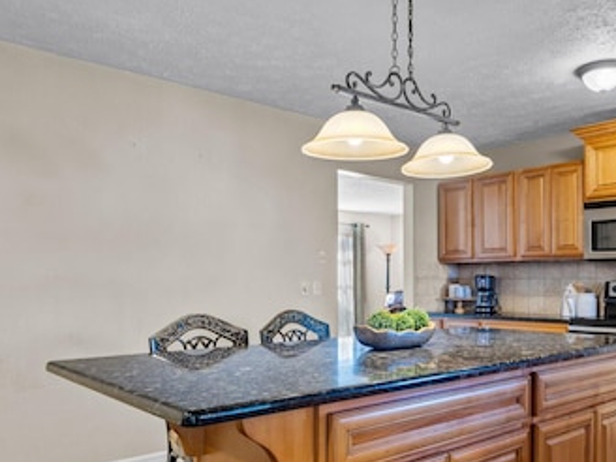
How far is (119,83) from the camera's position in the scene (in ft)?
12.3

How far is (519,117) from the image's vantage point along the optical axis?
439cm

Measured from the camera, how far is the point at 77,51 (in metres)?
3.46

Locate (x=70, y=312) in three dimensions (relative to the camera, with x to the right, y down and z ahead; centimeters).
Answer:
(-136, 49, 344)

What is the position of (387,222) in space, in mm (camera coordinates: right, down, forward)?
(1461, -127, 10239)

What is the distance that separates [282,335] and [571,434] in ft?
4.60

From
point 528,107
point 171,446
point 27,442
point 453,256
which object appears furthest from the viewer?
point 453,256

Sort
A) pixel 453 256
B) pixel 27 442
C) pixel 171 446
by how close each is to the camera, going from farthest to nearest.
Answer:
pixel 453 256 → pixel 27 442 → pixel 171 446

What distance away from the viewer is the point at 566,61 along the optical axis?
3271 mm

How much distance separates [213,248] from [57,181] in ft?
3.42

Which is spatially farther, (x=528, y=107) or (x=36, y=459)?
(x=528, y=107)

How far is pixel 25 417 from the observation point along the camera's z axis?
3243 millimetres

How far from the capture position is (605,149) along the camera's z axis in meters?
4.09

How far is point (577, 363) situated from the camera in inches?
83.5

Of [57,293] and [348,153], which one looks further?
[57,293]

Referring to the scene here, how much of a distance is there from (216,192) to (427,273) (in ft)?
8.40

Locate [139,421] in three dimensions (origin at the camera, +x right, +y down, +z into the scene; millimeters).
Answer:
(-1040, 1205, 3620)

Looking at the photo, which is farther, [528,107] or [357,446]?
[528,107]

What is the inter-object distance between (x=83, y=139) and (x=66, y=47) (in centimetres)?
51

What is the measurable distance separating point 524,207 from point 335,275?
1715 millimetres

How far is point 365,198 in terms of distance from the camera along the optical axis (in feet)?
28.0

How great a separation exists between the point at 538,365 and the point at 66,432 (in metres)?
2.71

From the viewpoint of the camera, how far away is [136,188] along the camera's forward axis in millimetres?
3741
